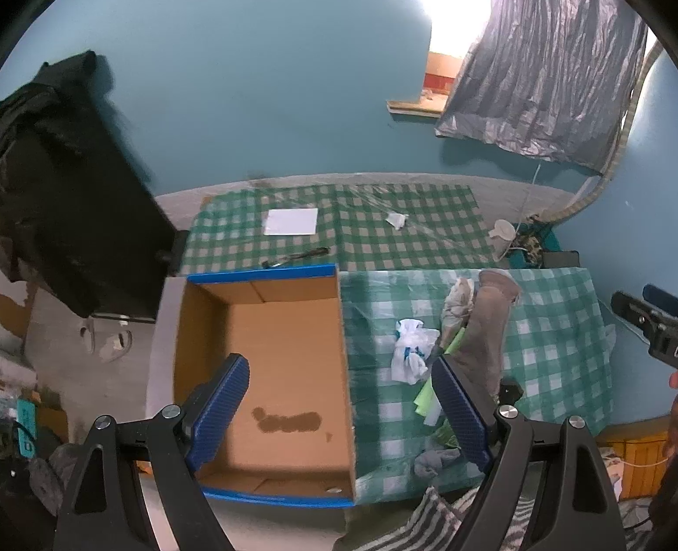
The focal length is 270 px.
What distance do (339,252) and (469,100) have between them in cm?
66.0

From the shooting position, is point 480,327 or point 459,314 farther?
point 459,314

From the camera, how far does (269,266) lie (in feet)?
2.855

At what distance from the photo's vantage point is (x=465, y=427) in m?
0.077

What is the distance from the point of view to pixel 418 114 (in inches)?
28.01

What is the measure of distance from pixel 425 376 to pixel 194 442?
38.3 cm

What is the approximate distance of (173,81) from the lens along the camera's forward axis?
0.542 meters

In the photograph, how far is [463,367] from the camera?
347 millimetres

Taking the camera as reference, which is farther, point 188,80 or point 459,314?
point 188,80

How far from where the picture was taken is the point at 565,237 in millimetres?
1115

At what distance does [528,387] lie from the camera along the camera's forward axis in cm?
36.1

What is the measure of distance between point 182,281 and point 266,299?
194 mm

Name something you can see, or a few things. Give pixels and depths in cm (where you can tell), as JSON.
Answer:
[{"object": "crumpled tissue", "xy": [396, 219], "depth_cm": 93.0}, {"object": "open cardboard box", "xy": [271, 338], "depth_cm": 41.6}, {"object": "white sheet", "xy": [293, 221], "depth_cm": 95.0}, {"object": "black jacket", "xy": [57, 185]}, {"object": "white cloth", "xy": [411, 351], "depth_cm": 37.2}, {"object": "small grey sock", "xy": [432, 458], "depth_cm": 29.9}]

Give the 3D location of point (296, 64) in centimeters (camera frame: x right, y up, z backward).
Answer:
(-12.0, 59.5, -57.8)

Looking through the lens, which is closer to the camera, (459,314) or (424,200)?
(459,314)

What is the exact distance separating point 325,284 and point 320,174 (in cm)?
71.6

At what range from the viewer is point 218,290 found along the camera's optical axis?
39.2 centimetres

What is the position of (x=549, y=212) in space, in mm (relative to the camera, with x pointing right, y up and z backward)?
(1152, 353, -1107)
